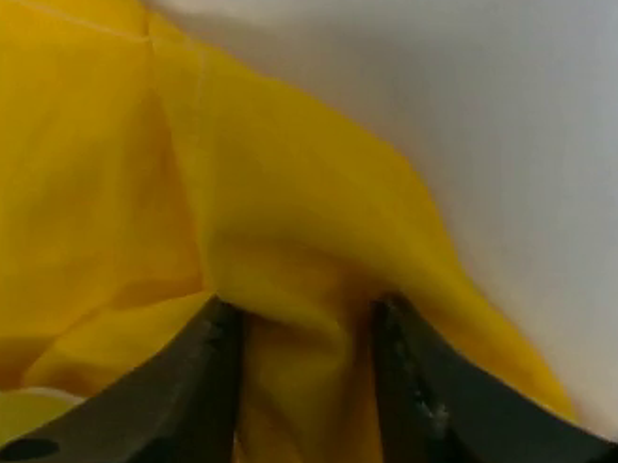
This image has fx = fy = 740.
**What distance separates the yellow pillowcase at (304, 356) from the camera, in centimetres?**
about 14.0cm

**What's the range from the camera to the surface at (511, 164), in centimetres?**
about 14.2cm

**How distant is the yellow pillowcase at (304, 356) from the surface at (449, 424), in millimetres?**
about 60mm

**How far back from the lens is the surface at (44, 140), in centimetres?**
about 15.8cm

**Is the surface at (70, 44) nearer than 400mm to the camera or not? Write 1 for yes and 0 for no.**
1

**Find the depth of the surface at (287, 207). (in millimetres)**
about 134mm

